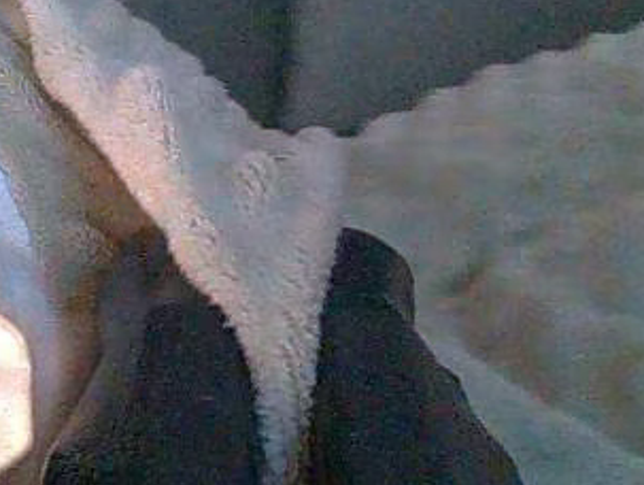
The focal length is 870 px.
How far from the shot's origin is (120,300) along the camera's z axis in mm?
77

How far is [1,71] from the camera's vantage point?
11.7cm

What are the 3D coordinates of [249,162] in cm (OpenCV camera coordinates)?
(-0.8, -0.9, 9.3)

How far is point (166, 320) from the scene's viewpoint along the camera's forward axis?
70 mm

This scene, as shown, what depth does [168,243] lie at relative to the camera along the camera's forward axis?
80 mm

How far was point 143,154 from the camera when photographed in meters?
0.090

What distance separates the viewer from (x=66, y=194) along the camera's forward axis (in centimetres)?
10.4

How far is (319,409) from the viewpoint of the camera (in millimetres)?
67

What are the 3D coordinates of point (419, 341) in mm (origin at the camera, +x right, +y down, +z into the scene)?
(8, 8, 74)

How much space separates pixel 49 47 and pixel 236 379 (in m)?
0.068

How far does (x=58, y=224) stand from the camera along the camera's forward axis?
100 mm

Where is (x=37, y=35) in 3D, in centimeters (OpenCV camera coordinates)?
(-4.0, -3.0, 11.9)

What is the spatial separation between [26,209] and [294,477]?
5.2cm

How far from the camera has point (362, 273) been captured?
3.16 inches
